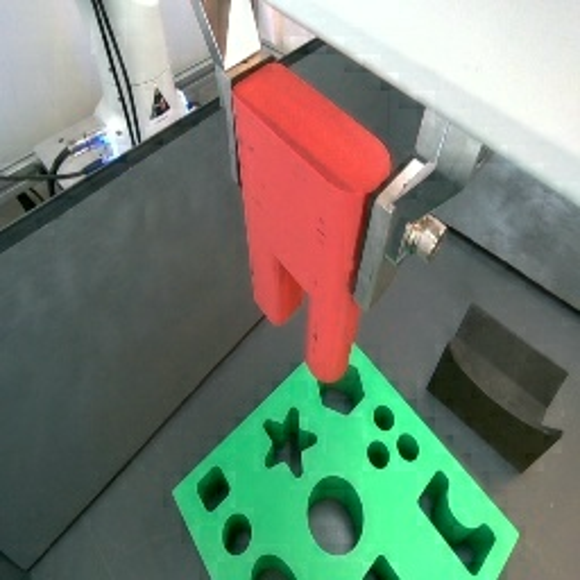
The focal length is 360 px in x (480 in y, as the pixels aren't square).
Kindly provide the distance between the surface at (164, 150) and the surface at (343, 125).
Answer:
35.3 cm.
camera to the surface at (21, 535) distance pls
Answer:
34.0 cm.
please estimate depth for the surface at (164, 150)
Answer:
42.5 cm.
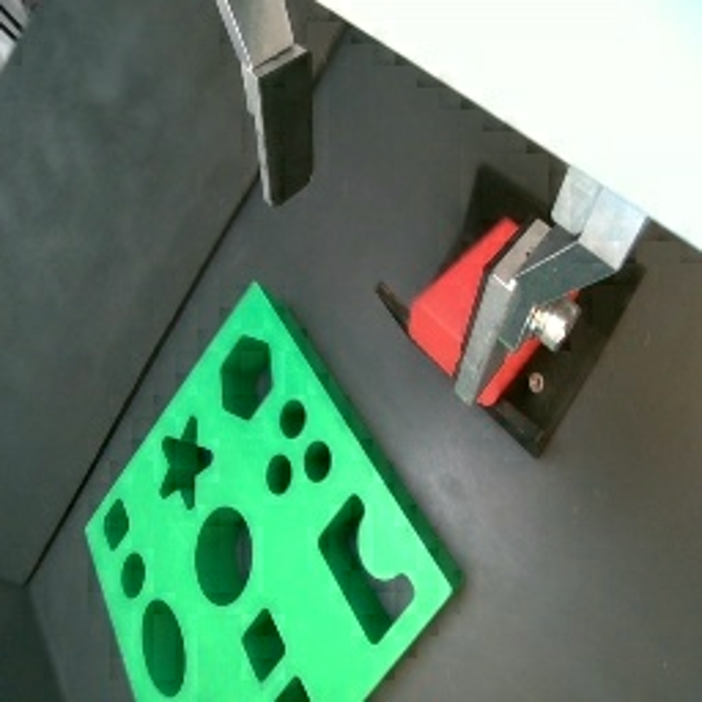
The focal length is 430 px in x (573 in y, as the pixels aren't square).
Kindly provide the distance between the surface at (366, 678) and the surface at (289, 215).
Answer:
30.3 cm.
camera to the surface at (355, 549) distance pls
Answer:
32.4 cm.
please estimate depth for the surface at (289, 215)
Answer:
41.9 cm.
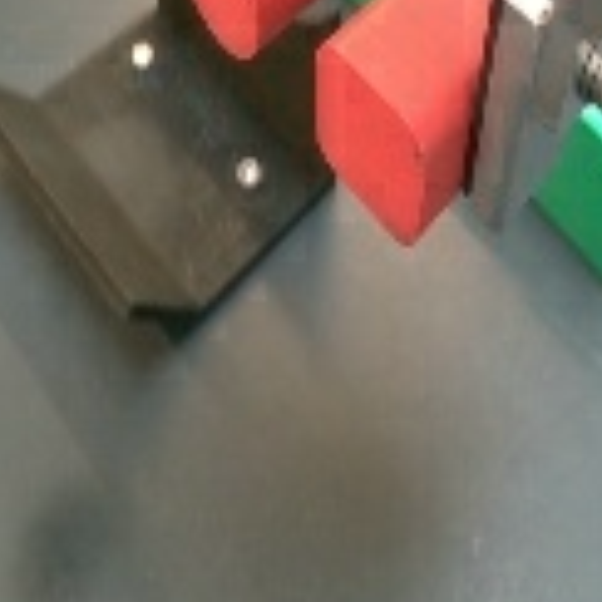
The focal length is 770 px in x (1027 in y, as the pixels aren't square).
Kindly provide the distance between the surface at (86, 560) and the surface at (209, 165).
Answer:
12.9 cm.
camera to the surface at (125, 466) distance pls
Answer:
28.1 cm.
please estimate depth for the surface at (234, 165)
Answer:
33.0 cm.
